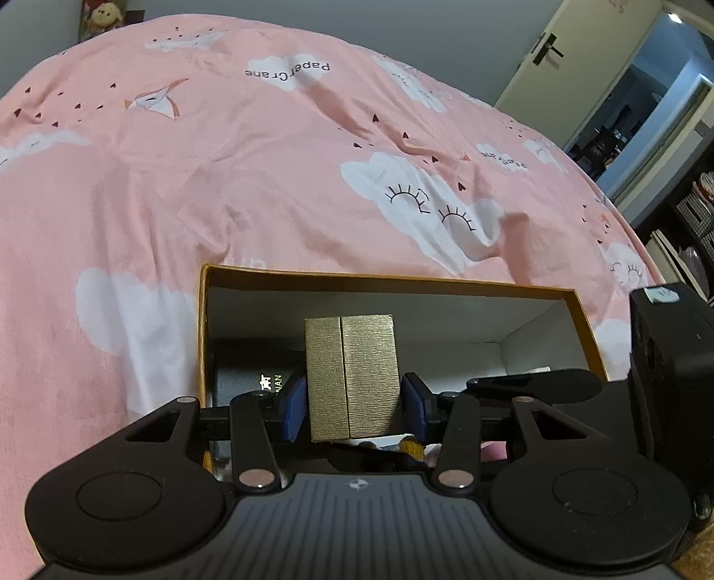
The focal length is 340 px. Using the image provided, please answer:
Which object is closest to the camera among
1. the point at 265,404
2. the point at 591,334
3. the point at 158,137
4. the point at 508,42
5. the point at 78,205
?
the point at 265,404

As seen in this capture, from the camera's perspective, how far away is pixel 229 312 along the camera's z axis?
174 millimetres

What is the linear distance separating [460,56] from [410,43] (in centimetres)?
29.7

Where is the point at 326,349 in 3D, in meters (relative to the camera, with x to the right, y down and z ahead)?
(-0.012, 0.024, 0.136)

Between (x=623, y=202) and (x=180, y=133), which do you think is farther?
(x=623, y=202)

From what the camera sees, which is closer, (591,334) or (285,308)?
(285,308)

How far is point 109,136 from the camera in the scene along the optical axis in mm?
286

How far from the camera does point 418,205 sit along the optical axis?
1.293 ft

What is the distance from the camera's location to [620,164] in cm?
230.9

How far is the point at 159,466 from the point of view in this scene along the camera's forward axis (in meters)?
0.057

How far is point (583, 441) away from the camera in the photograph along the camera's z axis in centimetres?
6.3

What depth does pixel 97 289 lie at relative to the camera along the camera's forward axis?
15.6 cm

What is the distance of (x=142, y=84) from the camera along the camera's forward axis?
1.209ft

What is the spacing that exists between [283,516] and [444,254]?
1.151ft

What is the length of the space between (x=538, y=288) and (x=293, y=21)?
5.846 feet

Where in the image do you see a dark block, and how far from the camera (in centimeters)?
(247, 377), 21.7 centimeters

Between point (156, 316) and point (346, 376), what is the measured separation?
0.460 feet

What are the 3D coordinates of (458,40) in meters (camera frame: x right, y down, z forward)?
(0.550, -1.369, 1.441)
